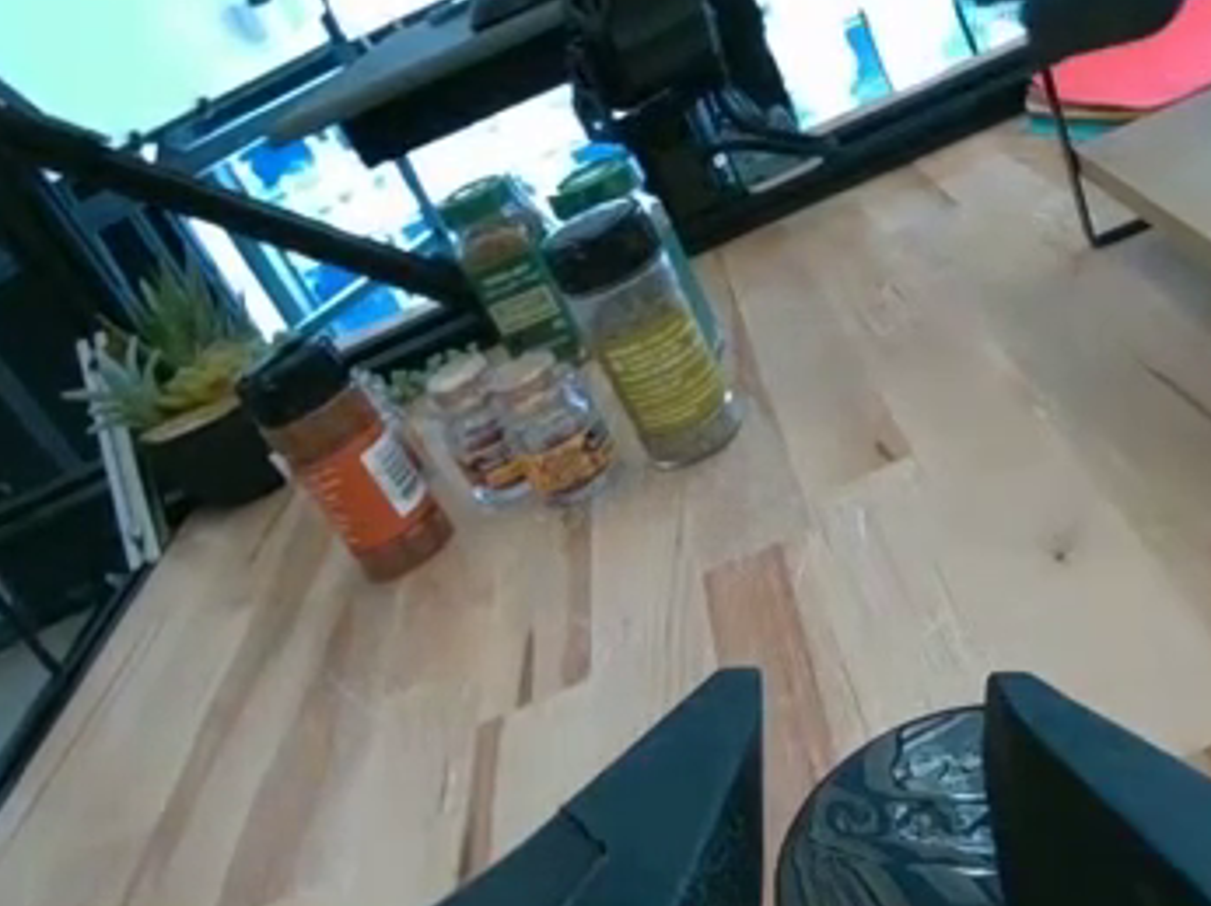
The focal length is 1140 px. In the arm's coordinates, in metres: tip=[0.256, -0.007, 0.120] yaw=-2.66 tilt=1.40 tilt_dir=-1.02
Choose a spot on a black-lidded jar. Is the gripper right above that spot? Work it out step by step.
Black-lidded jar: at (887, 872)
Going straight down, the gripper lands at: (953, 881)
Error right in the picture ≈ -0.007 m
Error up in the picture ≈ 0.004 m
Picture right, in the arm's axes = (cos(yaw), sin(yaw)) = (cos(-2.66), sin(-2.66)) = (-0.886, -0.463)
Picture up, in the arm's axes = (-sin(yaw), cos(yaw)) = (0.463, -0.886)
Move = error right × picture right + error up × picture up = -0.007 × (-0.886, -0.463) + 0.004 × (0.463, -0.886) = (0.008, 0.000) m
Goal = tip + move = (0.256, -0.007) + (0.008, 0.000) = (0.264, -0.007) m
Length of the move = √(0.008² + 0.000²) = 0.008 m
Lined up (within 0.02 m)? 0.008 < 0.02, so yes
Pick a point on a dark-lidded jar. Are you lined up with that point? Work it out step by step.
Dark-lidded jar: at (344, 453)
Going straight down, the gripper lands at: (953, 881)
Error right in the picture ≈ -0.229 m
Error up in the picture ≈ 0.336 m
Picture right, in the arm's axes = (cos(yaw), sin(yaw)) = (cos(-2.66), sin(-2.66)) = (-0.886, -0.463)
Picture up, in the arm's axes = (-sin(yaw), cos(yaw)) = (0.463, -0.886)
Move = error right × picture right + error up × picture up = -0.229 × (-0.886, -0.463) + 0.336 × (0.463, -0.886) = (0.358, -0.192) m
Goal = tip + move = (0.256, -0.007) + (0.358, -0.192) = (0.614, -0.199) m
Length of the move = √(0.358² + (-0.192)²) = 0.406 m
Lined up (within 0.02 m)? 0.406 ≥ 0.02, so no
